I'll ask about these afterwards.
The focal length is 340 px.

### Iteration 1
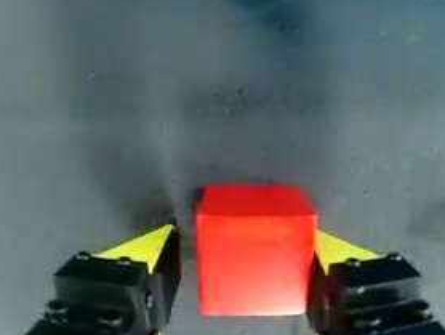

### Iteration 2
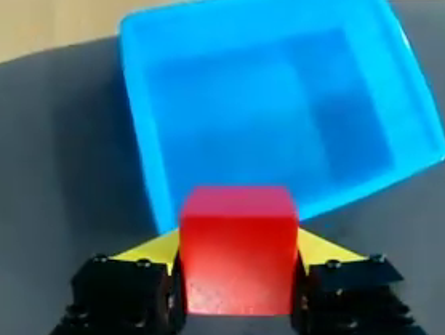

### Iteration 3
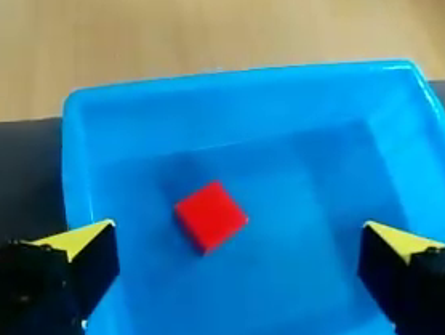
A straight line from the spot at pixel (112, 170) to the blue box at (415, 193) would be 8.2 inches long.
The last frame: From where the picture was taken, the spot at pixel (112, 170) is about 8.0 inches away.
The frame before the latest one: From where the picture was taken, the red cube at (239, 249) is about 3.8 inches away.
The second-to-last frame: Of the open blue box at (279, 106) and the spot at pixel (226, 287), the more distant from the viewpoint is the open blue box at (279, 106).
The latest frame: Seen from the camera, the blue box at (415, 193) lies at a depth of 8.5 inches.
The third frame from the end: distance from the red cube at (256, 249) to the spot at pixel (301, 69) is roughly 2.1 inches
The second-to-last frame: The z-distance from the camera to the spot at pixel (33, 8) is 40.4 inches.
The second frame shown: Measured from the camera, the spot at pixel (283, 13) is 10.1 inches away.
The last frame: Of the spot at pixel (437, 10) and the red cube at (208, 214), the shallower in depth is the red cube at (208, 214).
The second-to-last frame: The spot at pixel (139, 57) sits 8.5 inches from the camera.
